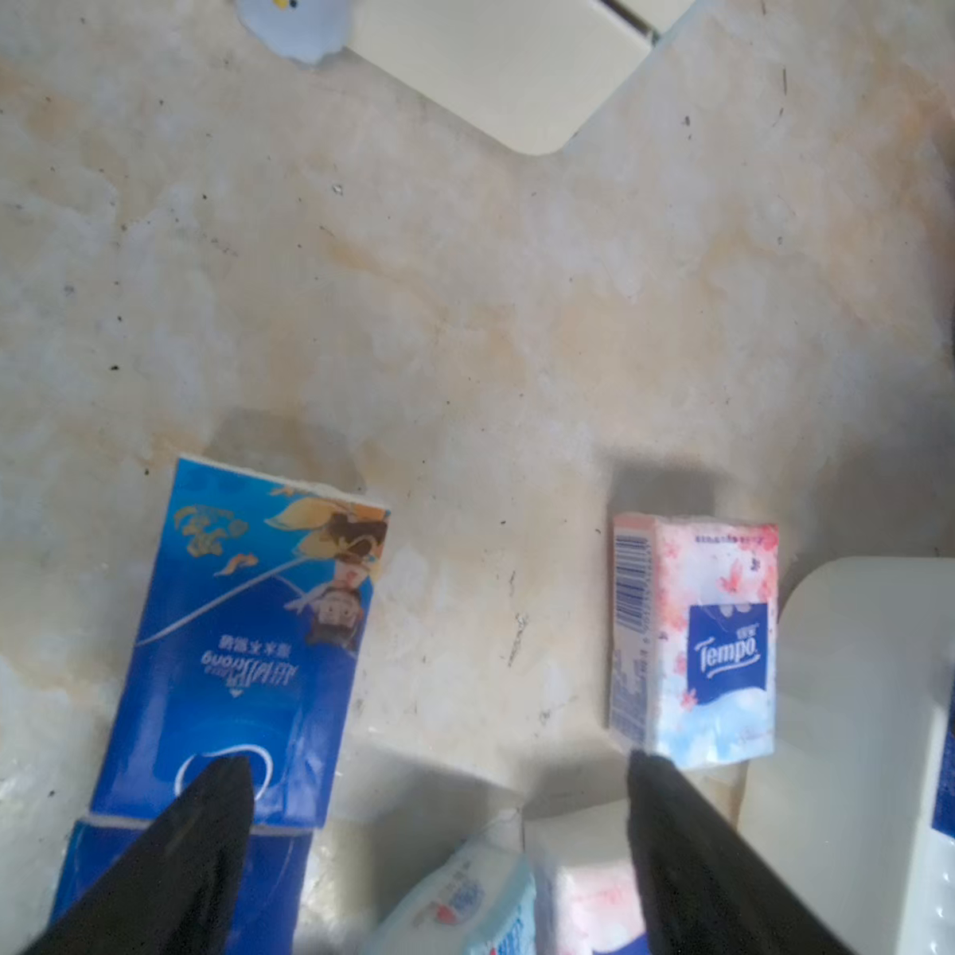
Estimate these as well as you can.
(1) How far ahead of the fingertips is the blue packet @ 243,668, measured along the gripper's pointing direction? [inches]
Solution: 1.1 inches
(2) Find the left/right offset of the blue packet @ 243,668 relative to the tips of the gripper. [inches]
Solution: left by 1.9 inches
